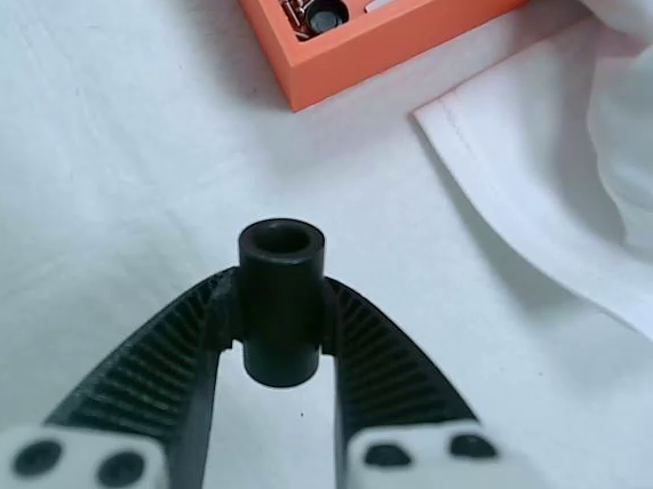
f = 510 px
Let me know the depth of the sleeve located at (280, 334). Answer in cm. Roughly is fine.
It's 12 cm away.

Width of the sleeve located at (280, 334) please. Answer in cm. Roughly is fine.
roughly 2 cm

